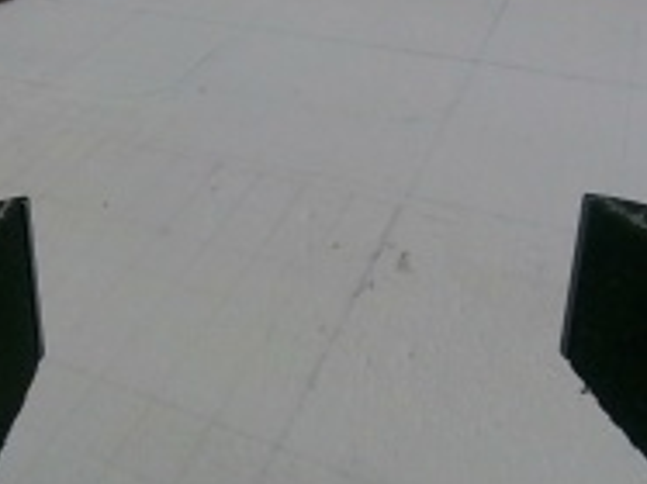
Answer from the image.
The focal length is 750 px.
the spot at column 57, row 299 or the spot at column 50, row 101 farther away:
spot at column 50, row 101
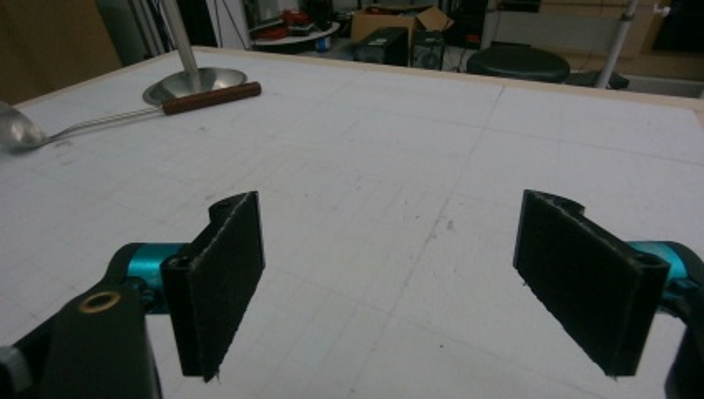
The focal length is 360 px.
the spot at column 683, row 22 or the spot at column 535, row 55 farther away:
spot at column 683, row 22
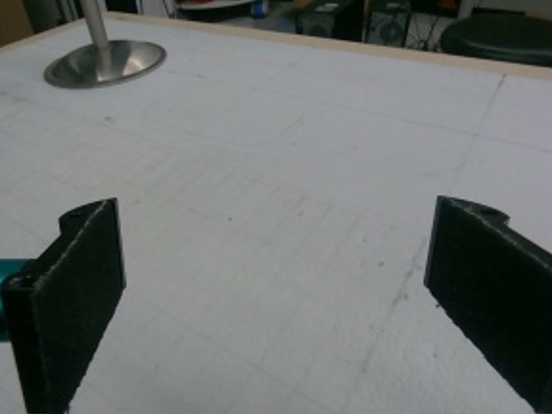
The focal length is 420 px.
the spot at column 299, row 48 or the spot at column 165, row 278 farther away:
spot at column 299, row 48
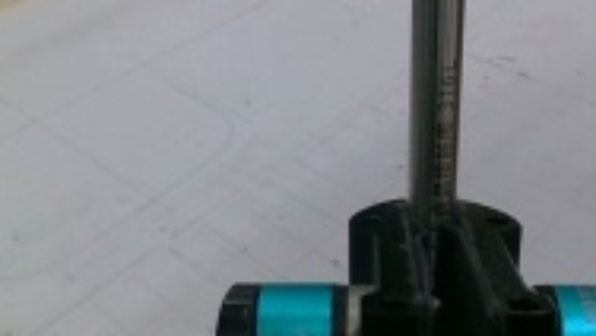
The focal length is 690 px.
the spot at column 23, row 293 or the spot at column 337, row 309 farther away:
spot at column 23, row 293
